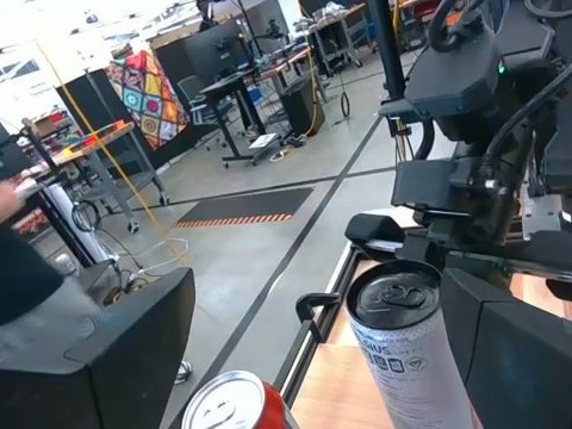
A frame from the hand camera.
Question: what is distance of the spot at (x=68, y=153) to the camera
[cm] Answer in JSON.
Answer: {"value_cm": 346.8}

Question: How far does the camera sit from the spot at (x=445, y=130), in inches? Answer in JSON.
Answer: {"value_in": 11.5}

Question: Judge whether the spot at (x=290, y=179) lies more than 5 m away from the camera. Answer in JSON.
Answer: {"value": false}

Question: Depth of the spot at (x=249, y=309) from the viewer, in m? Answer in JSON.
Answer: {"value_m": 2.225}

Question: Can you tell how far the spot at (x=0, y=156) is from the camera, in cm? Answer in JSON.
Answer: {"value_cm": 269.5}

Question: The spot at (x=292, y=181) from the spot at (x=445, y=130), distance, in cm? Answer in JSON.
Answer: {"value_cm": 330.8}

